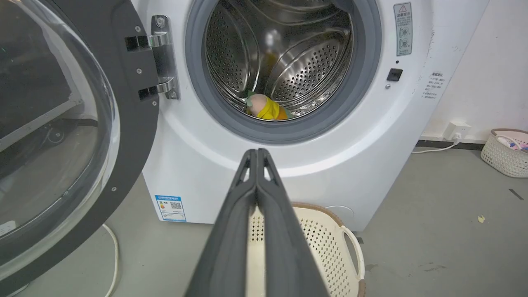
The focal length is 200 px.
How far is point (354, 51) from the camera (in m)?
0.364
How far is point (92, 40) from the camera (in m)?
0.235
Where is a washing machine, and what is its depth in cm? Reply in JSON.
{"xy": [130, 73], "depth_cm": 28.8}
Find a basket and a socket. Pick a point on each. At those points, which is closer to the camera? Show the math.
Basket: at (325, 230), depth ≈ 51.8 cm
Socket: at (457, 127), depth ≈ 96.8 cm
Depths: 51.8 < 96.8
Answer: basket
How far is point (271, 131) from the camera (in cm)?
45.0
